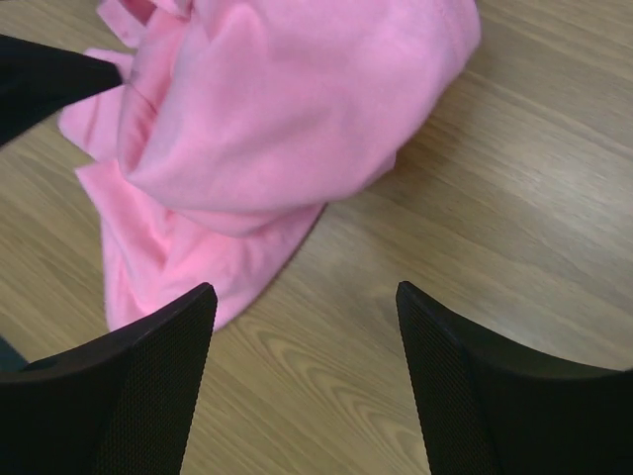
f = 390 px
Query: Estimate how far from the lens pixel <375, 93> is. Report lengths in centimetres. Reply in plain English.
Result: From the lens, pixel <375, 93> is about 14.5 cm away.
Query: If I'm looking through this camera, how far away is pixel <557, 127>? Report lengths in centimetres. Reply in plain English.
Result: In camera coordinates, pixel <557, 127> has a depth of 18.2 cm.
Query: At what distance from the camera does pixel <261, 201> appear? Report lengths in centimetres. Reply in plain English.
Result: The distance between the lens and pixel <261, 201> is 17.3 cm.
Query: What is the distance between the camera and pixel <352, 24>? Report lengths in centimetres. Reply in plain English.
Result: From the lens, pixel <352, 24> is about 14.0 cm away.
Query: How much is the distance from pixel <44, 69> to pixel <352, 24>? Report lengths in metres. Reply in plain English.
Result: The segment joining pixel <44, 69> and pixel <352, 24> has a length of 0.117 m.
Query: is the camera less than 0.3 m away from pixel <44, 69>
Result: Yes
